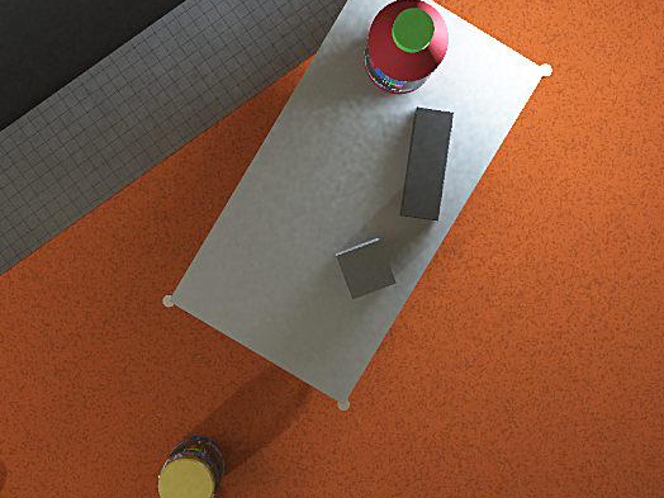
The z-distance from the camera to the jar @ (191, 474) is 108.9 centimeters.
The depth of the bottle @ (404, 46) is 66.9 centimeters.
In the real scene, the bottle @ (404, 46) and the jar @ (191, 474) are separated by 62.9 centimeters, point to point.
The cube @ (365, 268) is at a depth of 76.9 centimeters.
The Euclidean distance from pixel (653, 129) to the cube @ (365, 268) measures 58.9 centimeters.
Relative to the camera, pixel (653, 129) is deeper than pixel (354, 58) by 38.0 centimeters.
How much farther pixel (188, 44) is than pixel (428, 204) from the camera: 104.9 centimeters.
